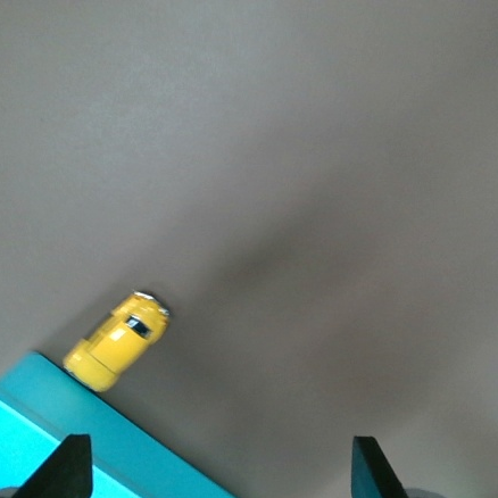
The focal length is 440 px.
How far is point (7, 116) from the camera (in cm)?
36.4
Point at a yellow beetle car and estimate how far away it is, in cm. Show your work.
Position in the image: (138, 323)
Opposite edges: (79, 380), (158, 301)
Size in pixels = √((158 − 79)² + (380 − 301)²) = 112 px
Real size ≈ 10.5 cm
Distance from the camera = focal length × real size ÷ size in pixels = 440 × 10.5 ÷ 112 = 41.2 cm
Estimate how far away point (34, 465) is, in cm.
45.9
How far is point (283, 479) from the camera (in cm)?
50.1
